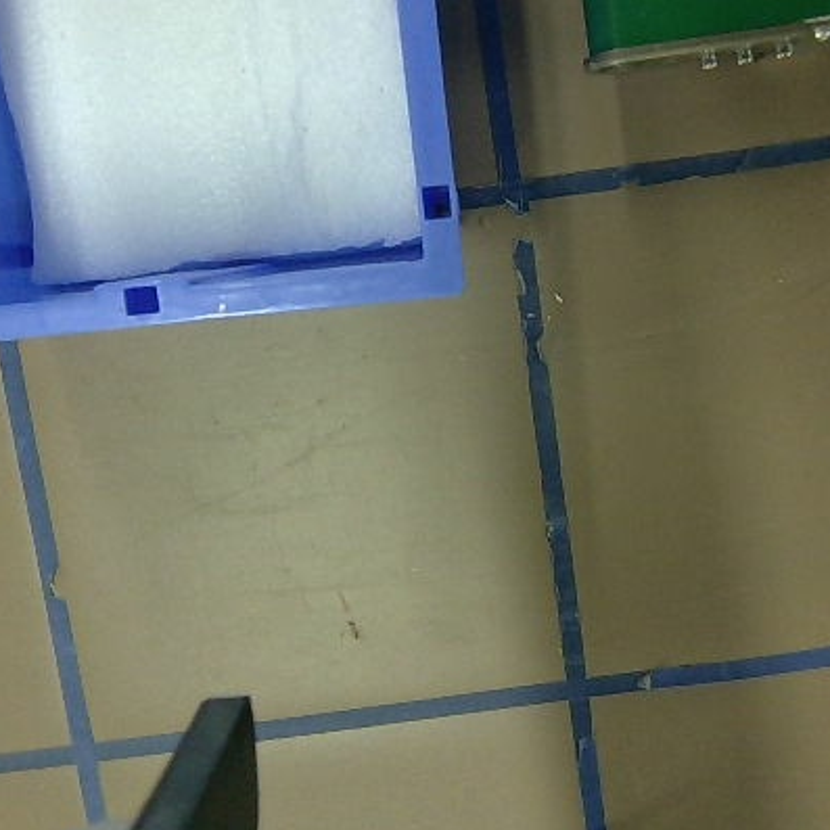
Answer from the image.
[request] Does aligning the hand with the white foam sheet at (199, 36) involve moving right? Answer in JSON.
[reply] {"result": false}
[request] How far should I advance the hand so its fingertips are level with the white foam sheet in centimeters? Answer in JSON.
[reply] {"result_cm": 25.6}
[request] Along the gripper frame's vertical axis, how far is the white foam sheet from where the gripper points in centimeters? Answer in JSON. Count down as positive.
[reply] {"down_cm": -16.6}
